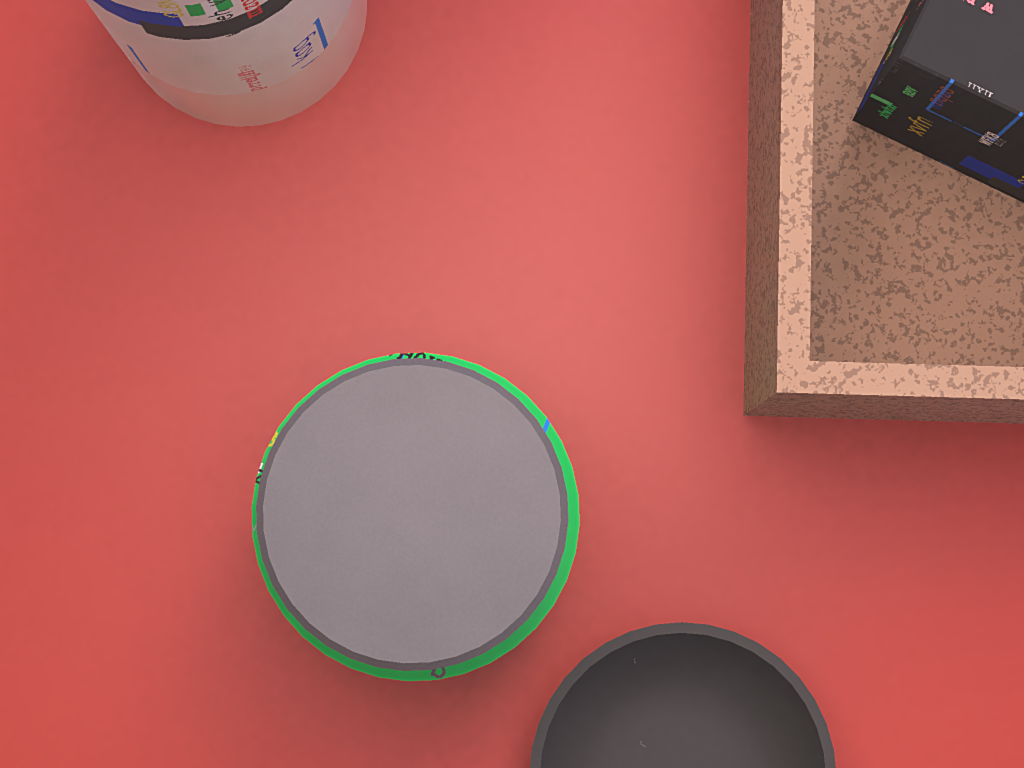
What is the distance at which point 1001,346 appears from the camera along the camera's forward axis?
598 millimetres

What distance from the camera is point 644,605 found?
0.593 meters

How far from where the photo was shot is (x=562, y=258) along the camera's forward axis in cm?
60.3

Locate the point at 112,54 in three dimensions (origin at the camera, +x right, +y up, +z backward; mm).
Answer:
(-122, 101, -609)

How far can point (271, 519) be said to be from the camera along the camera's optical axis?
50.1 cm

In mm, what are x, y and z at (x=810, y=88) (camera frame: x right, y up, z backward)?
(80, 79, -532)

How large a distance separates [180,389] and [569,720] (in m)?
0.152

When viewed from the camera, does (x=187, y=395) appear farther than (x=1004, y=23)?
Yes

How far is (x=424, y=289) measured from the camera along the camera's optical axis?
1.976 feet

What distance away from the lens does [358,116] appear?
607 millimetres

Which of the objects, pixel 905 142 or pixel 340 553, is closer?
pixel 340 553

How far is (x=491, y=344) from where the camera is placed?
60.1 cm

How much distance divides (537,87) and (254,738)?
0.699ft

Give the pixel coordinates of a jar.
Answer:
(415, 516)

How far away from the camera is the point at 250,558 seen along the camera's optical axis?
23.40 inches

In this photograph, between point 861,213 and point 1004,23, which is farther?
point 861,213

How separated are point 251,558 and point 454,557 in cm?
11.3

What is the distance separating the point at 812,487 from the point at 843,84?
4.83 inches
